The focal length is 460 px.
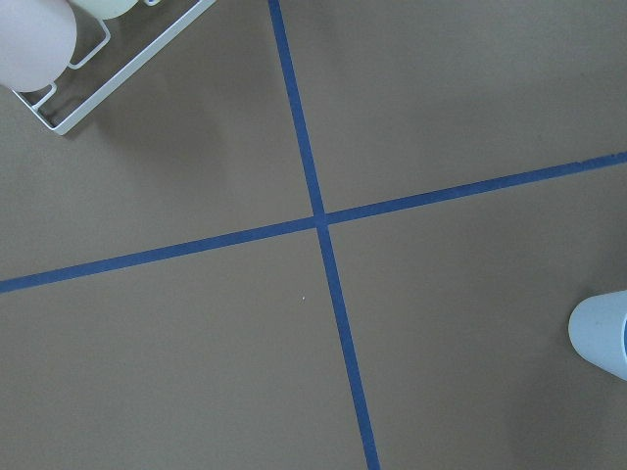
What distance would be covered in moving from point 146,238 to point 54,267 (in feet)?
0.267

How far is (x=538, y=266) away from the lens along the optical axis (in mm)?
391

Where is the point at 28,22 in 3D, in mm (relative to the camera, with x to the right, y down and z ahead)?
(-177, -134, 281)

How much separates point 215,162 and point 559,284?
31.5 cm

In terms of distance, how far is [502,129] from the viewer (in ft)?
1.317

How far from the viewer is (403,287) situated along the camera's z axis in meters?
0.388

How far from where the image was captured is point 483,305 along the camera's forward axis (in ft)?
1.272

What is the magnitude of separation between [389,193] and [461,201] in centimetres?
6.3

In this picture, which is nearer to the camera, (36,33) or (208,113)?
(36,33)

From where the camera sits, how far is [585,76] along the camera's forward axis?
407 mm

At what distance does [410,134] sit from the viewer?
0.400 meters

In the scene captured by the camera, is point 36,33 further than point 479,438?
No

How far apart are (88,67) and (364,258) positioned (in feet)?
0.967

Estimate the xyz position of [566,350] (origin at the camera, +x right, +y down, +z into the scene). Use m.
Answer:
(0.214, 0.095, 0.385)

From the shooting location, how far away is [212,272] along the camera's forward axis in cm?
38.7

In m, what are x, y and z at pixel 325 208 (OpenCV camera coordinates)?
(0.010, -0.026, 0.393)

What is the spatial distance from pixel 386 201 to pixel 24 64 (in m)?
0.282

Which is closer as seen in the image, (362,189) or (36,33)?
(36,33)

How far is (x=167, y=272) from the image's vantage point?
387 mm

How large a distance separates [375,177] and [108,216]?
0.763 ft

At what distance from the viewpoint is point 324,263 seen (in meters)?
0.389
